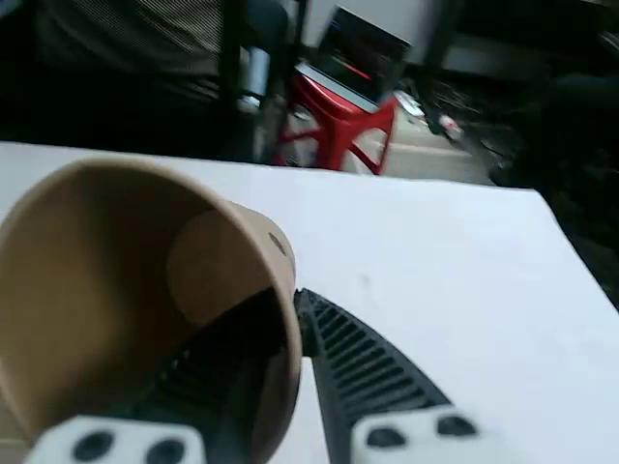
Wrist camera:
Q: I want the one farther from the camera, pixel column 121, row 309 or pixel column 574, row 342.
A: pixel column 574, row 342
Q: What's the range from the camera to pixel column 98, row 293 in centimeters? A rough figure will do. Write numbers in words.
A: fifteen centimetres
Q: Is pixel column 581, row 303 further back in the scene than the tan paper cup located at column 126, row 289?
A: yes
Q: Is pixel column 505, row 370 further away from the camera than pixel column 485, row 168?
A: no
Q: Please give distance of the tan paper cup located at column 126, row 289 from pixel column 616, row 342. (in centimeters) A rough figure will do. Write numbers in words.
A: forty-seven centimetres
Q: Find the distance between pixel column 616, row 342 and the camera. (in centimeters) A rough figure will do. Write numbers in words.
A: forty-four centimetres
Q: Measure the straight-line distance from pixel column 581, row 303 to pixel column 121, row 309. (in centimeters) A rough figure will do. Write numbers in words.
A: forty-seven centimetres
